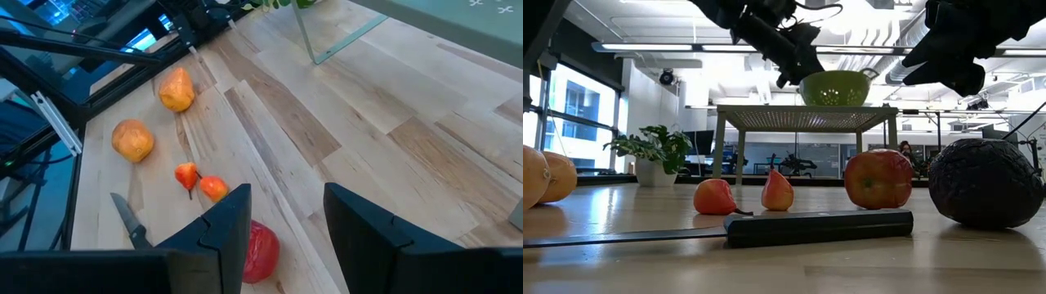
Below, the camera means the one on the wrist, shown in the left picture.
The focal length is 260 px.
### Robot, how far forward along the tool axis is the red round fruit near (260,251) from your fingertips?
8.4 centimetres

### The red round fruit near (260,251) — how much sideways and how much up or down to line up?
1.7 centimetres left, 10.8 centimetres down

